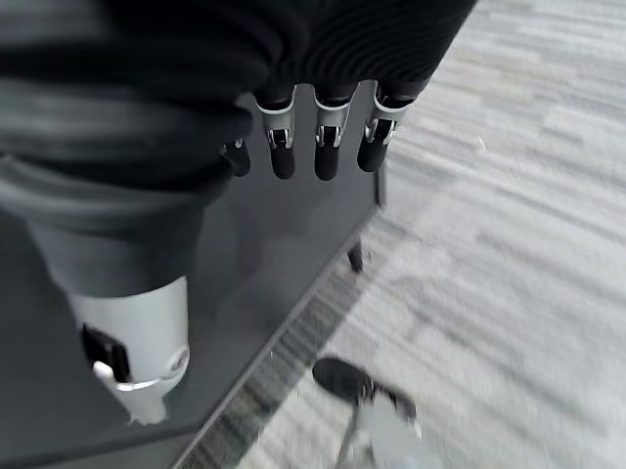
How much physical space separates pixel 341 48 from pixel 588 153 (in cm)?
89.7

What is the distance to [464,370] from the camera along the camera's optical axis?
1.855 ft

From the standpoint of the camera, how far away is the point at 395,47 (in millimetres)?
68

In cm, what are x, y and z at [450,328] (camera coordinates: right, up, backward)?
(29.4, -15.6, -60.0)

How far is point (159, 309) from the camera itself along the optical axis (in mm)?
71

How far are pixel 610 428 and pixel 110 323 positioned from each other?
2.415ft

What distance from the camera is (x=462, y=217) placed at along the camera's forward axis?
0.689m

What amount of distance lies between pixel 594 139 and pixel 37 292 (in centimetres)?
99.9

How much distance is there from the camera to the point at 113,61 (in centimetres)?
3.9

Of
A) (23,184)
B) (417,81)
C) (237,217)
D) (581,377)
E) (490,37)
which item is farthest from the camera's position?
(490,37)

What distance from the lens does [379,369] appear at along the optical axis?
1.972ft

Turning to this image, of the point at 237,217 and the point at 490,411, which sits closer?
the point at 237,217

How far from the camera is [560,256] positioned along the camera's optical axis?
606mm

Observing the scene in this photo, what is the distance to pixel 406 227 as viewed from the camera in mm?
712

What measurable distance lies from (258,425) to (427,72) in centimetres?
67.5

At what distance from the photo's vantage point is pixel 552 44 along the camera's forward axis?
82.7 cm

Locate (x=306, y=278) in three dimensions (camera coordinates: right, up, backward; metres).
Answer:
(0.010, -0.043, -0.433)

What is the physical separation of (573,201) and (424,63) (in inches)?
31.02

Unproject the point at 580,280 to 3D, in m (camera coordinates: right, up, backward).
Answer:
(0.532, -0.061, -0.579)

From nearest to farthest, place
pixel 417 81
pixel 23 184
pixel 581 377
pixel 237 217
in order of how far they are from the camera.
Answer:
pixel 23 184 < pixel 417 81 < pixel 237 217 < pixel 581 377

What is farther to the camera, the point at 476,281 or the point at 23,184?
the point at 476,281

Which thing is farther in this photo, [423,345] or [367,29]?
[423,345]

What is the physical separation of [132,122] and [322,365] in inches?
24.81
